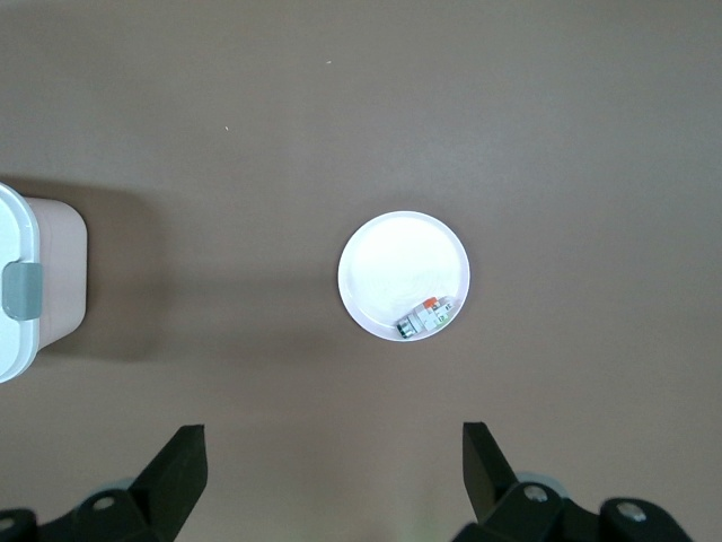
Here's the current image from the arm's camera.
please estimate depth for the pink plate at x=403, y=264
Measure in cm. 62.5
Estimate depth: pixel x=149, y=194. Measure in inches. 24.4
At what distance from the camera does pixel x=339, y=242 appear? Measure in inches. 24.6
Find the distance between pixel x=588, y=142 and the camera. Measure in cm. 60.0
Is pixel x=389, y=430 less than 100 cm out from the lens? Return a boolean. True
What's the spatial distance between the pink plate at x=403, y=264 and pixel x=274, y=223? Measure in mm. 193
